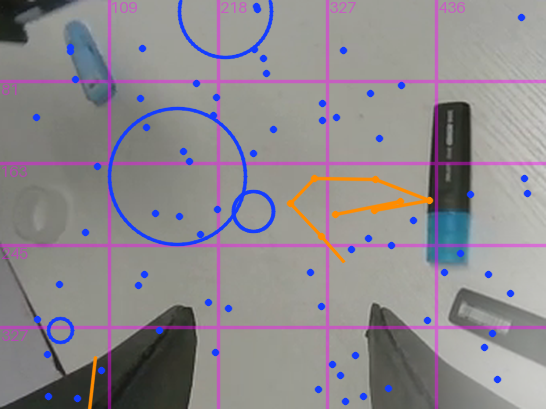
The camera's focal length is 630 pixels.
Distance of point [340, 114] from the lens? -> The camera is 458 mm from point [340, 114].
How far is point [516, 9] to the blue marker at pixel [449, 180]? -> Best guess: 120 mm.
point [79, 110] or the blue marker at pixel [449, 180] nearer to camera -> It's the blue marker at pixel [449, 180].
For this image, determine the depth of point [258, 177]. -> That's 484 mm.
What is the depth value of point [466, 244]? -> The depth is 394 mm.
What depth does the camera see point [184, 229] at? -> Approximately 512 mm.
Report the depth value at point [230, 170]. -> Maybe 498 mm.
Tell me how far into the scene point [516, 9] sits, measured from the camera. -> It's 406 mm away.
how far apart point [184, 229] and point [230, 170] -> They're about 62 mm apart.
